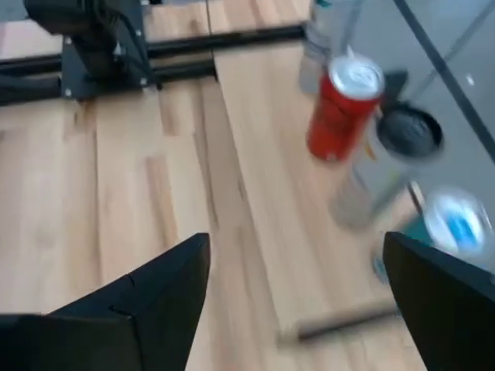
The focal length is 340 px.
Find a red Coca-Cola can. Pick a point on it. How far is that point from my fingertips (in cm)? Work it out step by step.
Where the fingertips would meet: at (301, 244), depth ≈ 10.9 cm
Red Coca-Cola can: at (349, 99), depth ≈ 31.9 cm
Ahead = object depth - fingertip depth = 31.9 - 10.9 = 21.0 cm
Right of the fingertips ≈ 6.6 cm
Down from the fingertips ≈ -10.3 cm
Straight-line distance = √(ahead² + right² + down²) = √(21.0² + 6.6² + (-10.3)²) = 24.3 cm
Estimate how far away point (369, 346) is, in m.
0.38
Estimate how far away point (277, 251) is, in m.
0.37
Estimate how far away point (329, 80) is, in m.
0.33
